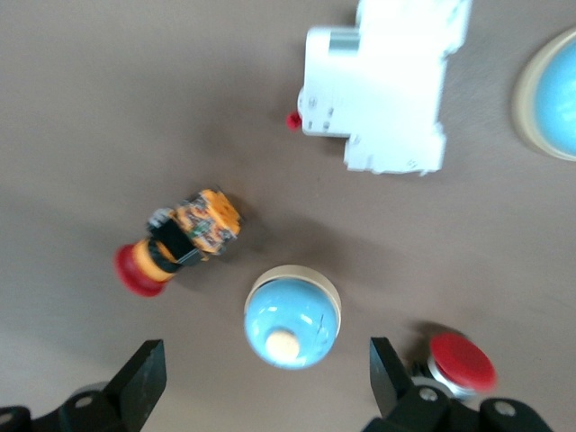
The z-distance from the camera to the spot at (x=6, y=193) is 9.7 inches.
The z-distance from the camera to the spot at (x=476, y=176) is 7.6 inches.
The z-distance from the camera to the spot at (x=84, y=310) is 10.7 inches.
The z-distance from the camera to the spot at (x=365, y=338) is 9.4 inches.
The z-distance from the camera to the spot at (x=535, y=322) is 8.5 inches.
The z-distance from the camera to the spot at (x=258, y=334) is 8.1 inches.
